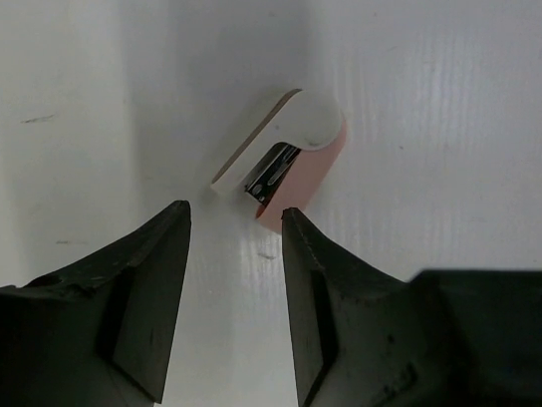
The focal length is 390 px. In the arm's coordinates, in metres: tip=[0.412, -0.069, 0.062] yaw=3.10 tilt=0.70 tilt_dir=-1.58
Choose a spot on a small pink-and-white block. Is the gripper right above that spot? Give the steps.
Small pink-and-white block: at (281, 156)
Where the gripper would land: (240, 191)
Offset right in the picture: about 0.019 m
Offset up in the picture: about 0.019 m
Picture right, in the arm's axes = (cos(yaw), sin(yaw)) = (cos(3.10), sin(3.10)) = (-0.999, 0.042)
Picture up, in the arm's axes = (-sin(yaw), cos(yaw)) = (-0.042, -0.999)
Move = offset right * picture right + offset up * picture up = 0.019 * (-0.999, 0.042) + 0.019 * (-0.042, -0.999) = (-0.020, -0.018) m
Goal = tip + move = (0.412, -0.069) + (-0.020, -0.018) = (0.392, -0.087) m
Distance to move = sqrt((-0.020)^2 + (-0.018)^2) = 0.027 m
Lined up (within 0.02 m)? 0.027 >= 0.02, so no
